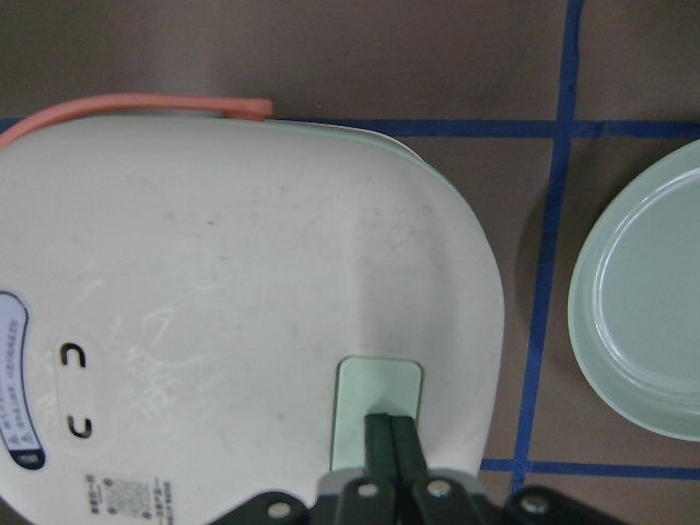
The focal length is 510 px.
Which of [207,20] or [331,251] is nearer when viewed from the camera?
[331,251]

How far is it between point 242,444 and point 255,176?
0.083m

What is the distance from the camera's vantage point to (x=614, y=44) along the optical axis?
11.28 inches

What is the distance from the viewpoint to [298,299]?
0.146m

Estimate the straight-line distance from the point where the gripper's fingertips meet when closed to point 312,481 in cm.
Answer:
2.8

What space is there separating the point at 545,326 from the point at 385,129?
6.56 inches

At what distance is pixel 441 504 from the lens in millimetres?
108

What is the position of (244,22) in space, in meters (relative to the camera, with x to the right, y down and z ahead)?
(-0.063, -0.141, 0.298)

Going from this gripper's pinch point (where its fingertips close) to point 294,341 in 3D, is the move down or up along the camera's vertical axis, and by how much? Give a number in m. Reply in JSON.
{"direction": "up", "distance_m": 0.034}

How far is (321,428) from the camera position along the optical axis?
15.7cm

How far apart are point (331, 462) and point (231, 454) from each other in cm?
3.2

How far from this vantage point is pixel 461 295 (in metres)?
0.148

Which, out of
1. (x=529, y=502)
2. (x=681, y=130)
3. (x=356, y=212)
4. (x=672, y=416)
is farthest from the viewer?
(x=672, y=416)

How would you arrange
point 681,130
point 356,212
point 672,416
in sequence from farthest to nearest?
point 672,416 > point 681,130 > point 356,212

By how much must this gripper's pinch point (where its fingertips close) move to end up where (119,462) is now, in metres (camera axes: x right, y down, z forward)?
(-0.087, 0.007, 0.004)

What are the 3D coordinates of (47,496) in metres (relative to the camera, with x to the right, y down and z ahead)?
(-0.103, 0.079, 0.171)

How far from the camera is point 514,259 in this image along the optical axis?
327 mm

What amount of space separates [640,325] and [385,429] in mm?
245

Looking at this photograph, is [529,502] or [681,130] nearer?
[529,502]

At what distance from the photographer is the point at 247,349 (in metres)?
0.150

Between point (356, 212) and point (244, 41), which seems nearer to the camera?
point (356, 212)

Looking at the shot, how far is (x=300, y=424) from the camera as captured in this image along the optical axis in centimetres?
15.6

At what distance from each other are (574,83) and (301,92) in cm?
16.0

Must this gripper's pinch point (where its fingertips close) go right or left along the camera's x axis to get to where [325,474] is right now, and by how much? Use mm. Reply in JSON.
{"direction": "left", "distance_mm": 20}

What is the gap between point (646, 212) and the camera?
0.299 metres

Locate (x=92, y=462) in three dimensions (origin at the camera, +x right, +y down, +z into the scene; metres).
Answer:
(-0.085, 0.065, 0.165)

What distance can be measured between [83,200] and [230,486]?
9.9 centimetres
